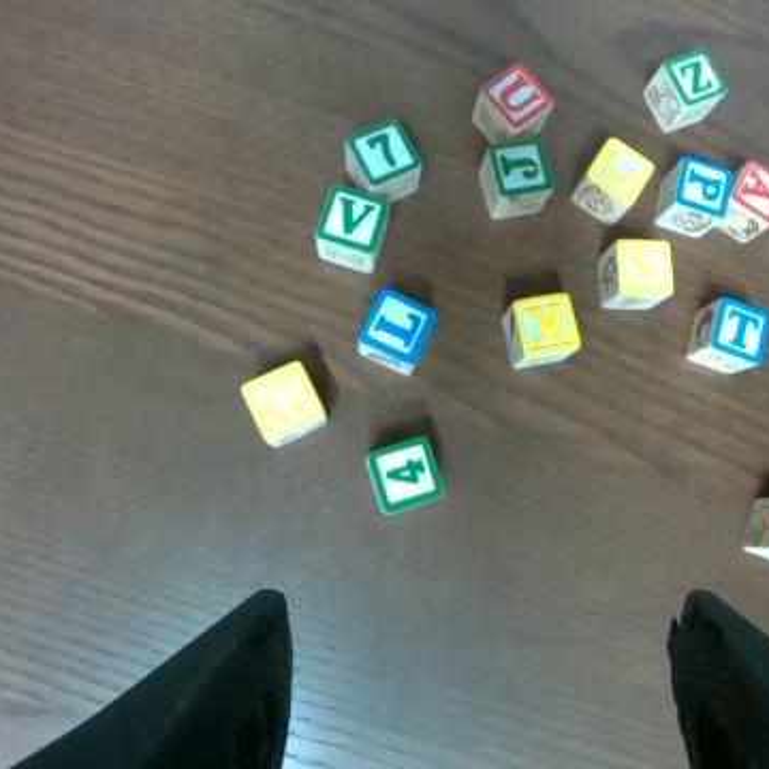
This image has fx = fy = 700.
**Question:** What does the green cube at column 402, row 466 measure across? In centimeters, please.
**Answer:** It measures about 3.0 cm.

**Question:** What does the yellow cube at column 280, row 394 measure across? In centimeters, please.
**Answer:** It measures about 3.1 cm.

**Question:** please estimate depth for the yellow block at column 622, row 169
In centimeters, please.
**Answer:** 37.3 cm, roughly.

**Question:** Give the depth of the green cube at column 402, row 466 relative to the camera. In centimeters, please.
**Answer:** Its depth is about 32.8 cm.

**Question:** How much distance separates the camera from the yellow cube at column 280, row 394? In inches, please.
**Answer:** 12.7 in, roughly.

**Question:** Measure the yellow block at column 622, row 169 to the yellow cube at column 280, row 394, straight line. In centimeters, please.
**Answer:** Straight line: 21.3 cm.

